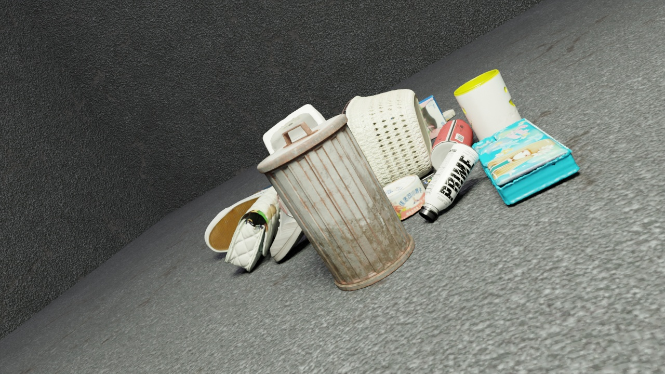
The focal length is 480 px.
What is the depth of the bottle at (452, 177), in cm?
66.9
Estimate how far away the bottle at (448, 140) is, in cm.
84.7
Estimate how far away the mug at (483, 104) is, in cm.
83.7
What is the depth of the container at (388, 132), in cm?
92.1
